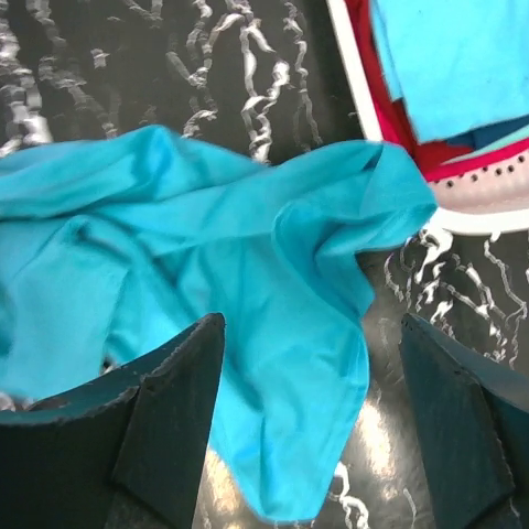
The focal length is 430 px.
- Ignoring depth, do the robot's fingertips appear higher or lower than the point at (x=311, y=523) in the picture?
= higher
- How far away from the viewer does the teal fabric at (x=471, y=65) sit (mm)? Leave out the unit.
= 288
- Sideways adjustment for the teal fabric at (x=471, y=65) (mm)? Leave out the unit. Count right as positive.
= +108
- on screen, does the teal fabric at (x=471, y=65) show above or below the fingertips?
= above
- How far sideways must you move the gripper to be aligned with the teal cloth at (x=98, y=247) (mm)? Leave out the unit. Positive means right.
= -171
